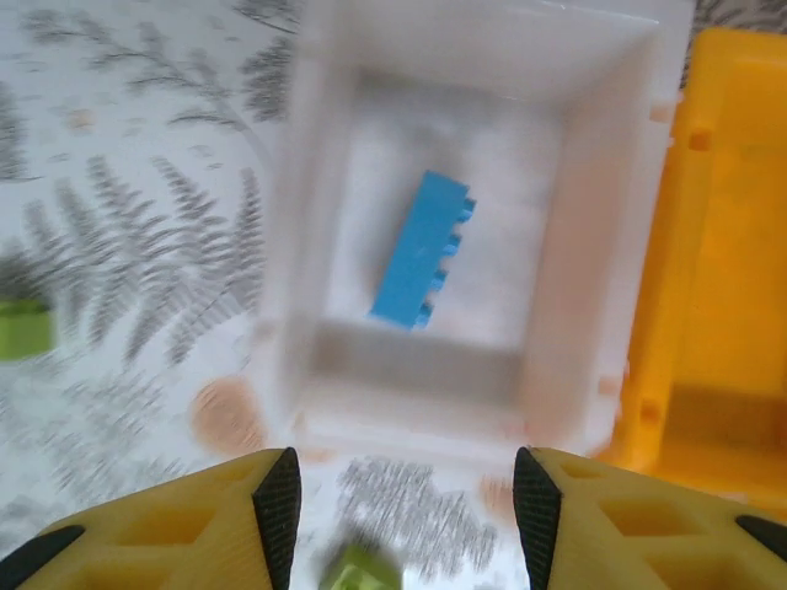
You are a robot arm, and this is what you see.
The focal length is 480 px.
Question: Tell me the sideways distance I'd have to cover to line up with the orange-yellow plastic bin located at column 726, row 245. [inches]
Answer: Right by 6.1 inches.

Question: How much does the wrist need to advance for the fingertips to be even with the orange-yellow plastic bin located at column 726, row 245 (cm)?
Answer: 14.5 centimeters.

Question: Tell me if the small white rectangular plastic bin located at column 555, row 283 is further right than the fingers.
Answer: Yep.

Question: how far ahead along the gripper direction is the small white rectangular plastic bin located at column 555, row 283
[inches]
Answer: 4.5 inches.

